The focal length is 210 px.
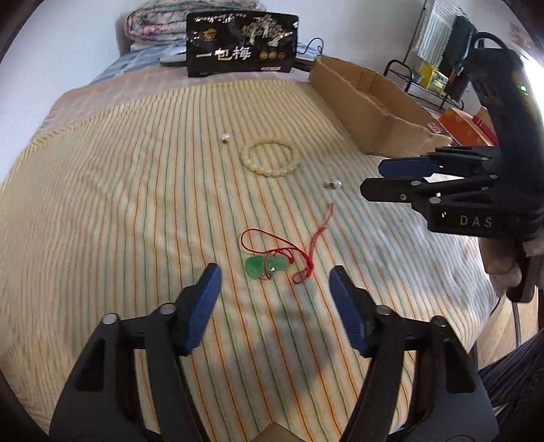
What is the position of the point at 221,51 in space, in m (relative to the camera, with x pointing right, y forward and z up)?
(-0.101, 0.306, 0.317)

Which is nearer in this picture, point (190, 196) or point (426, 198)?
point (426, 198)

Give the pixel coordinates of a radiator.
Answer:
(435, 30)

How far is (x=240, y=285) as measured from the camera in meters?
0.132

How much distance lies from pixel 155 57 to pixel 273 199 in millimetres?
765

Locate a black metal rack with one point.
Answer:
[408, 73]

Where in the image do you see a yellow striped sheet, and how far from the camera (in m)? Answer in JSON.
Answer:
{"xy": [135, 211], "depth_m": 0.149}

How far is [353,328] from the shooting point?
76 millimetres

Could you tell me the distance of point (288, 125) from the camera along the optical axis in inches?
9.65

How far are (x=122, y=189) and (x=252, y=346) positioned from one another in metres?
0.172

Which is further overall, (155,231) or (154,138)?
(154,138)

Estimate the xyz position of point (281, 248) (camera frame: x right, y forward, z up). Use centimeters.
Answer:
(0.6, 15.1, -2.5)

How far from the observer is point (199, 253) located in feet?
0.461

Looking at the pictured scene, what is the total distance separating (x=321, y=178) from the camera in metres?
0.199

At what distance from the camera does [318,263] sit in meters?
0.149

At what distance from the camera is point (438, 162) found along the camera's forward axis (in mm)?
137

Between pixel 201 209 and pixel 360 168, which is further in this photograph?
pixel 360 168

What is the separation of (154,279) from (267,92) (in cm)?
30.8

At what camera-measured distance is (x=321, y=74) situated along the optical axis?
29.3cm

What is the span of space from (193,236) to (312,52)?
1.009m
